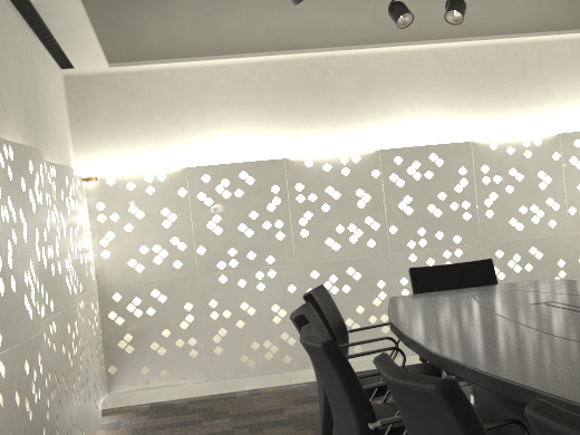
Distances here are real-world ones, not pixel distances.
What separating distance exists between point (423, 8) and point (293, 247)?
68.8 inches

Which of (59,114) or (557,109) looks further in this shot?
(557,109)

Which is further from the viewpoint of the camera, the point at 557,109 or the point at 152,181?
the point at 557,109

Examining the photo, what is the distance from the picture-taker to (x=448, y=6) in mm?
4637

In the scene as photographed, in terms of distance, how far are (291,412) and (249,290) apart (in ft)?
3.21

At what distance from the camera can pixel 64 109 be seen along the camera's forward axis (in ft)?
19.2

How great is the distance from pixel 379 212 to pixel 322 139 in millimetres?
586

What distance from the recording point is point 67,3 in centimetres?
418

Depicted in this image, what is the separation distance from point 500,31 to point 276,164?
1.73 metres

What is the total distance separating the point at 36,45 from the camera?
4.86 meters

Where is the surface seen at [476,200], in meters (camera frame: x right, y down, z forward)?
(1.18, -0.11, 6.21)

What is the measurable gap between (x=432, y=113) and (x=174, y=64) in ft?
5.42

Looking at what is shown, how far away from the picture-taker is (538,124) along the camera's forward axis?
6.41 metres

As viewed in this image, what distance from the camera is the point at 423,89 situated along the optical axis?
632cm

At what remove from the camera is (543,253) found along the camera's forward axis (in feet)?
20.5

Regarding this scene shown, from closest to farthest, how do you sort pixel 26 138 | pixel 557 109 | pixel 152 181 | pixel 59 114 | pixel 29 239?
pixel 29 239
pixel 26 138
pixel 59 114
pixel 152 181
pixel 557 109

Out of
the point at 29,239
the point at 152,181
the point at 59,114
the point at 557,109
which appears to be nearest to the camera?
the point at 29,239

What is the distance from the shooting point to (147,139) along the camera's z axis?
20.1ft

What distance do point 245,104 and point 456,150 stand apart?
1.35 m

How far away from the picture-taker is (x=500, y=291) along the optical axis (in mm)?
4059

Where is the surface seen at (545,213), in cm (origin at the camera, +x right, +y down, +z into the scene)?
(164, -3, 625)

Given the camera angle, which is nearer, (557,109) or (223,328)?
(223,328)

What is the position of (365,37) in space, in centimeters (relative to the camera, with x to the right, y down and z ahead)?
(48, -114, 628)
